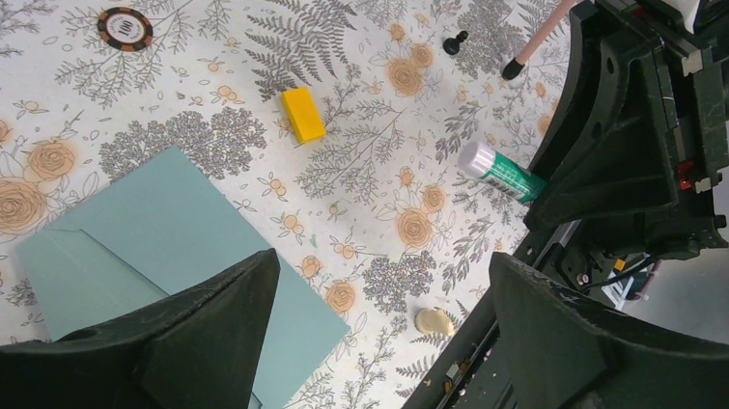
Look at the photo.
### Is the green glue stick leftward or rightward of the gripper? Reply in plain English.
The green glue stick lies to the gripper's right.

### Is the envelope inside 40 cm of the manipulator's finger tips? Write 1 for yes and 0 for no.
1

### gripper to the yellow block near (299, 105): go left or go right? Reply in plain English.
To grasp the yellow block near (299, 105), the jaws have to slide left.

### How much farther forward along the gripper's axis is the green glue stick than the fingertips? Reply in plain English.
To be level with the green glue stick, the gripper must still advance 8.9 cm.

